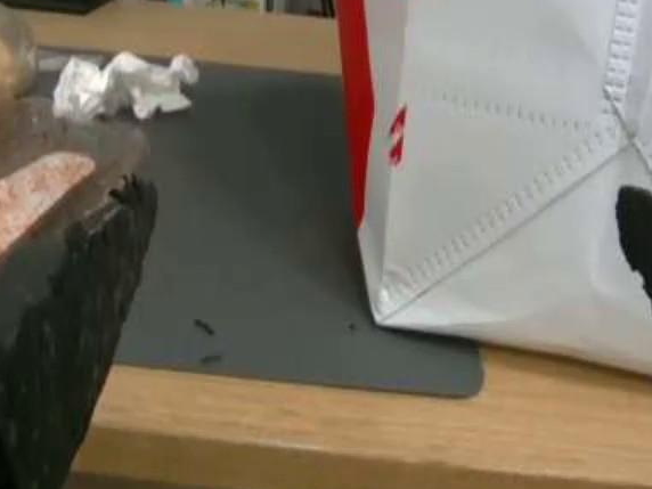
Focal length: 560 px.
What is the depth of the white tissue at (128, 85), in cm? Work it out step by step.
True size ≈ 12.2 cm
Opposite edges: (54, 88), (192, 83)
Size in pixels = √((192 - 54)² + (88 - 83)²) = 138 px
Depth = focal length · true size / size in pixels = 560 · 12.2 / 138 = 49.5 cm
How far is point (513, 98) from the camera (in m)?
0.245
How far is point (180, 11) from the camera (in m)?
0.771
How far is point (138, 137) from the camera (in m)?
0.423
